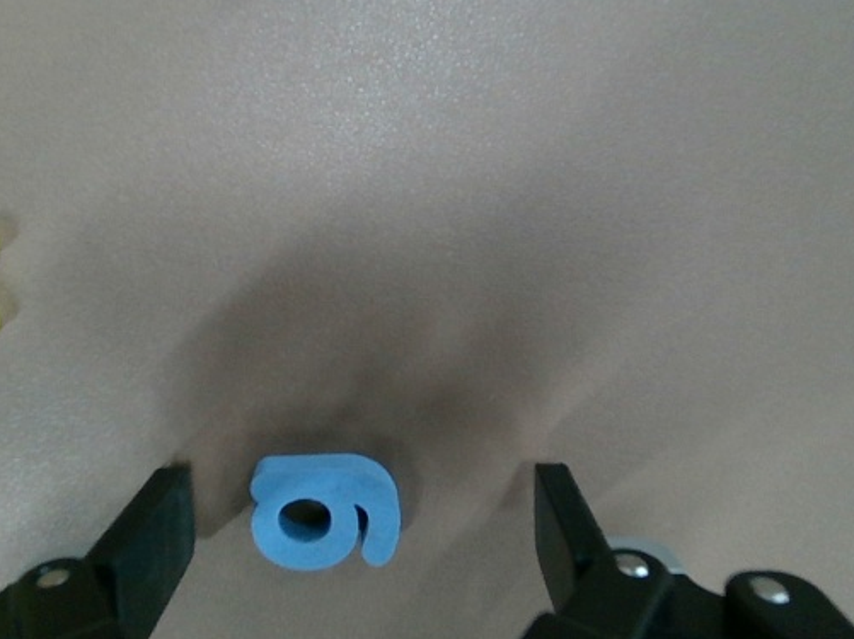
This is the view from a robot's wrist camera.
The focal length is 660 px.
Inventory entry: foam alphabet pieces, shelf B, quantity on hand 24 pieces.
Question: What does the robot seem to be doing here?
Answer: It seems to be positioning its open gripper around a small object to pick it up.

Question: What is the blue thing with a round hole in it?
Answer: It looks like a blue lowercase letter "a" lying on its side.

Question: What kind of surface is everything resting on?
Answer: A plain, greyish-beige surface

Question: How far should you strafe to line up with the blue letter located at column 326, row 512? In m, please.
Answer: 0.008 left

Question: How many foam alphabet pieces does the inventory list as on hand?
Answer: 24 pieces

